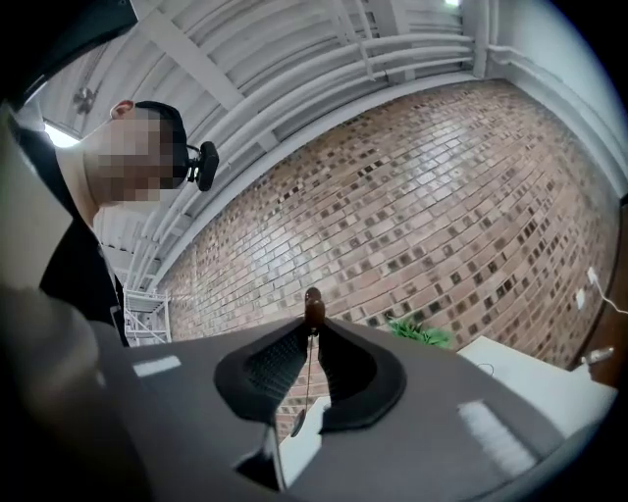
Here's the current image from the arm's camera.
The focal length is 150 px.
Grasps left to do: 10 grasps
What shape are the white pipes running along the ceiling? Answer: They are long, round tubes.
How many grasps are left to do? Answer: There are 10 grasps left to do.
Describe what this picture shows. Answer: A fisheye view from a gripper with dark jaws shows a person with a blurred face and a head-mounted device on the left, a brick wall, white ceiling pipes and a bit of green plant.
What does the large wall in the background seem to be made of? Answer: Brick
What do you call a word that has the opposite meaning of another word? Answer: An antonym
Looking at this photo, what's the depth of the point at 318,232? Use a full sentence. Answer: The z-distance from the camera to the point at 318,232 is 81.1 cm.
